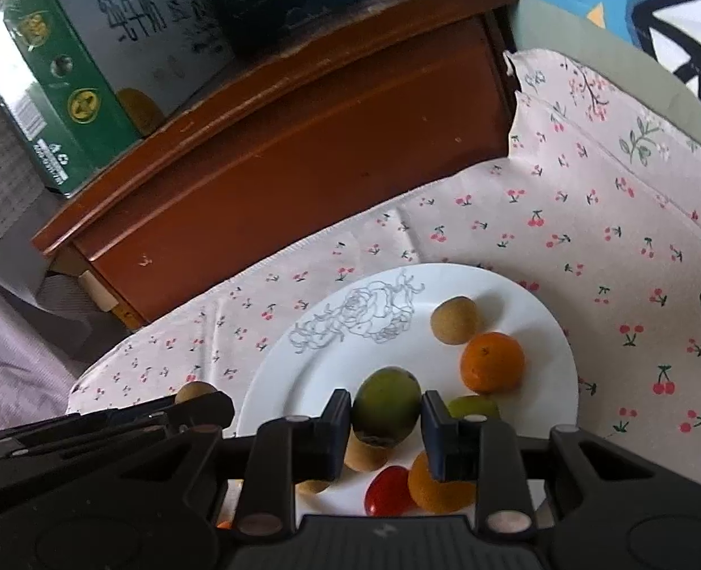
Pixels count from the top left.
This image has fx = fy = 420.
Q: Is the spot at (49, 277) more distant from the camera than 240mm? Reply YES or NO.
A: YES
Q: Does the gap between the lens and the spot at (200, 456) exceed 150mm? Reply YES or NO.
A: NO
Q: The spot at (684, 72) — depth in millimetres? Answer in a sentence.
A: The camera is separated from the spot at (684, 72) by 122mm.
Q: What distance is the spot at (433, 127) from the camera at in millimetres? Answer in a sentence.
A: Relative to the camera, the spot at (433, 127) sits at a depth of 335mm.
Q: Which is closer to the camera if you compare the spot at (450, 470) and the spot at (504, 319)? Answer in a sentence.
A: Between the spot at (450, 470) and the spot at (504, 319), the one more in the foreground is the spot at (450, 470).
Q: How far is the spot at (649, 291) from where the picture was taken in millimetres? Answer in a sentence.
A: In camera coordinates, the spot at (649, 291) has a depth of 203mm.
